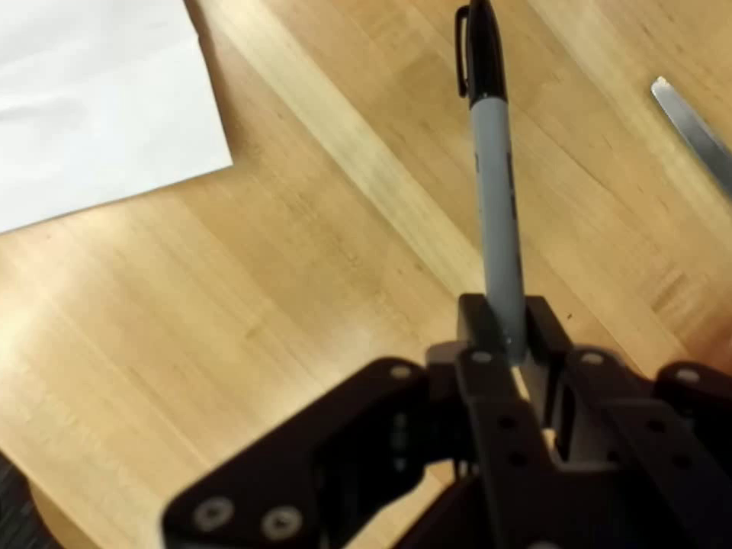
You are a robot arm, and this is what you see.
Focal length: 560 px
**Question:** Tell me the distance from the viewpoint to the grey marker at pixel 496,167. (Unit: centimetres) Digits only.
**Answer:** 16.1

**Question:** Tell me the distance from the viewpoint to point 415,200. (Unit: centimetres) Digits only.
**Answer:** 31.7

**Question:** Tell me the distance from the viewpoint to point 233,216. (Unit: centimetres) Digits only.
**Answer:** 32.9

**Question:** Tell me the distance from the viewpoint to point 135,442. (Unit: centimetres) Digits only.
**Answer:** 35.9

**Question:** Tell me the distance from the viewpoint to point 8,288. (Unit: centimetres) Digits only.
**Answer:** 35.0

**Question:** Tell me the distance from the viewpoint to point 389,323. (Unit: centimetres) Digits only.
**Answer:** 33.0

